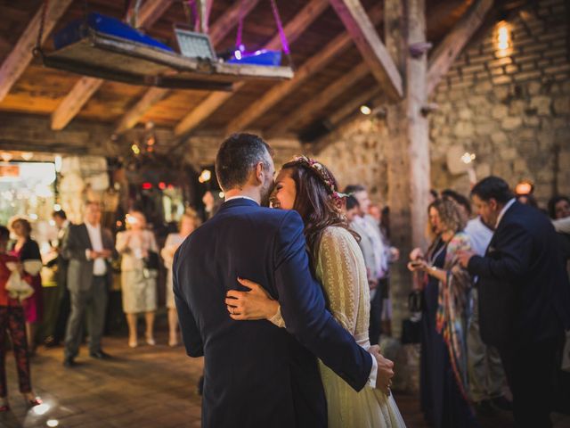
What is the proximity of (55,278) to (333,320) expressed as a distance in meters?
6.12

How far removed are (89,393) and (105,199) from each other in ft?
12.8

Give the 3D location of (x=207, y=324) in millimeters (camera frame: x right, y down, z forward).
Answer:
(-251, 354, 1692)

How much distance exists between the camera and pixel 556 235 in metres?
3.05

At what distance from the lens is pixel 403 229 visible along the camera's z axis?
5035 mm

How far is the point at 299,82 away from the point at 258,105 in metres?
0.88

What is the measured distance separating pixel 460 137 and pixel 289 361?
7941mm

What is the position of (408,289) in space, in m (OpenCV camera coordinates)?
(1.18, 0.72, 5.01)

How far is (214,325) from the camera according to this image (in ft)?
5.48

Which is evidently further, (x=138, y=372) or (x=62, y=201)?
(x=62, y=201)

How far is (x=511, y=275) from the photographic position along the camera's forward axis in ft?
9.55

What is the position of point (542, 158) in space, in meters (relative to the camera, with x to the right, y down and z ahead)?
(3.85, -0.83, 7.84)

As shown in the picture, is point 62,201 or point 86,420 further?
point 62,201

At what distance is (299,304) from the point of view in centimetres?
152

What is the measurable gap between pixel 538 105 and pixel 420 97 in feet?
12.2

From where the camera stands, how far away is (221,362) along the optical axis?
5.37 feet

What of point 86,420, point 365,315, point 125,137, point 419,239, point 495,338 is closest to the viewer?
point 365,315

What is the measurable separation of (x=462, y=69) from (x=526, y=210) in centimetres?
631

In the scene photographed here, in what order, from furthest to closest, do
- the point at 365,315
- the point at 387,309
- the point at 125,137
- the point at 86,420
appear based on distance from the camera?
the point at 125,137 > the point at 387,309 > the point at 86,420 > the point at 365,315

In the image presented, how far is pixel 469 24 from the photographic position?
19.9 feet

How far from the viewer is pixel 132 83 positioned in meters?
4.91

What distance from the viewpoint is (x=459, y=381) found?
325 centimetres

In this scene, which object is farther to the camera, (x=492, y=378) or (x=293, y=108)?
(x=293, y=108)
